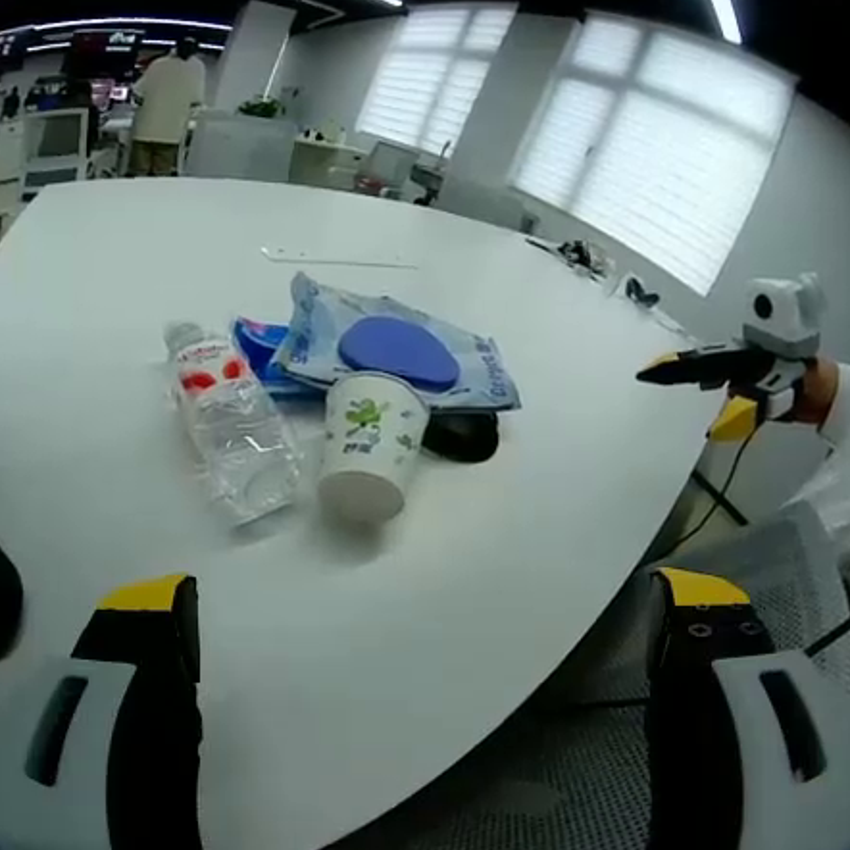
Q1. Set the gripper width for the paper cup at pixel <375, 414>: how wide is it? (Unit: centimetres)
A1. approximately 5.7 cm

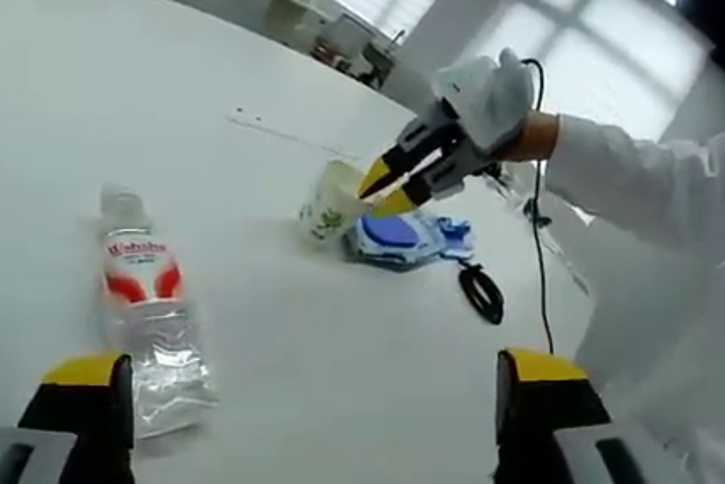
Q2. Set the gripper width for the white paper cup at pixel <331, 211>: how wide is it? (Unit: centimetres)
A2. approximately 5.3 cm

